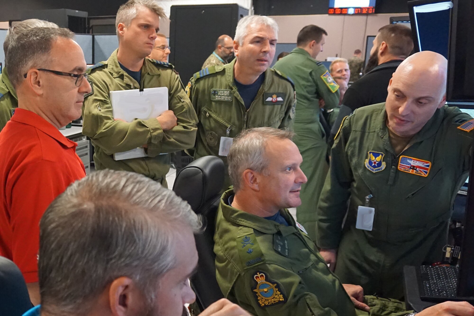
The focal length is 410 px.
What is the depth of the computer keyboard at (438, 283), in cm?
139.1
